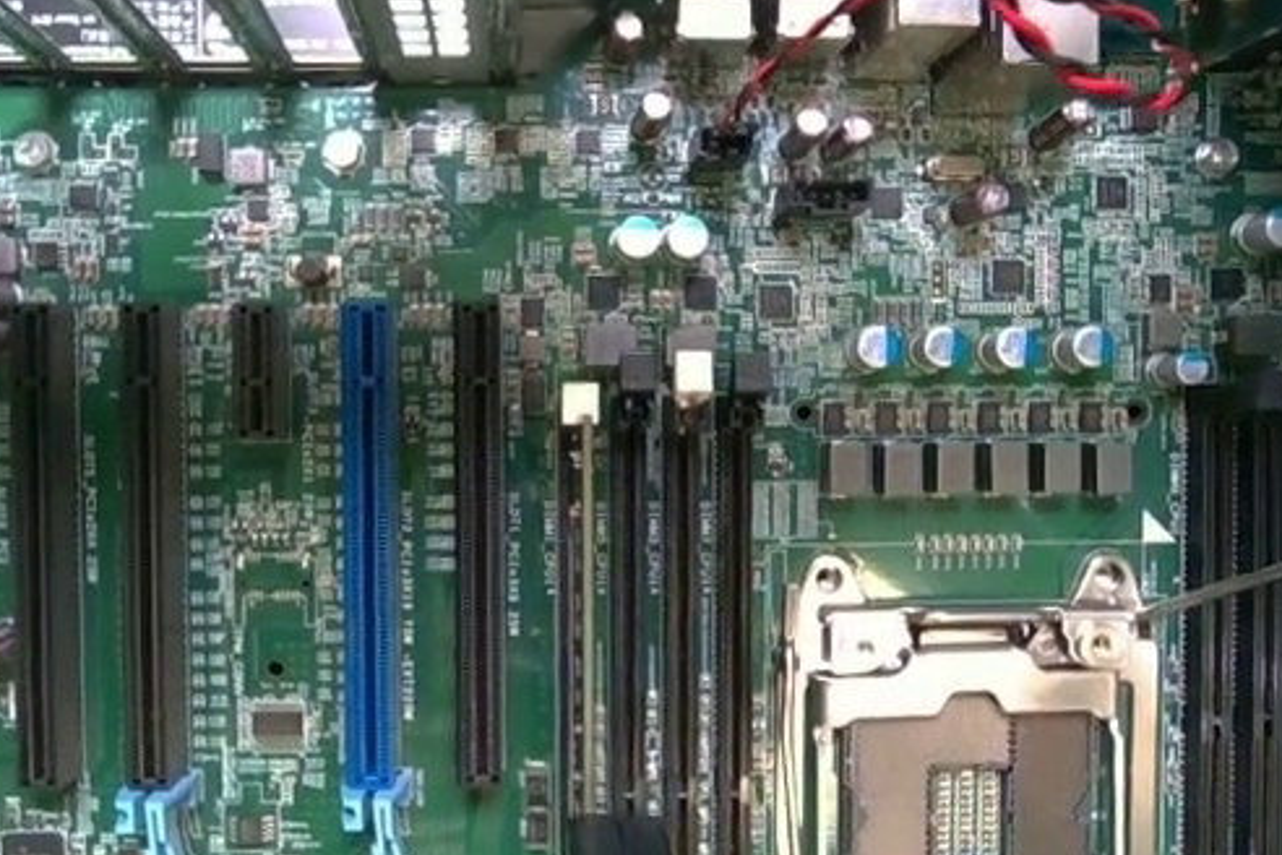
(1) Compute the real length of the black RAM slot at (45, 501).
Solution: 8.9 cm
